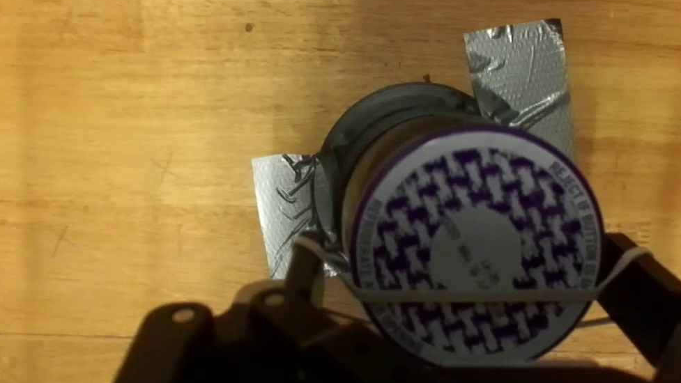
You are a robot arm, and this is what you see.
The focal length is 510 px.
The range from the camera to the point at (534,230) is 5 inches.
The direct distance between the point at (672,47) and the point at (534,230) works out to 7 inches.
The point at (14,124) appears at a camera distance of 11 inches.
The z-distance from the camera to the point at (606,257) is 6 inches.
Given the point at (672,47) and the point at (368,250), the farther one from the lens is the point at (672,47).
The camera is separated from the point at (475,301) by 5 inches.
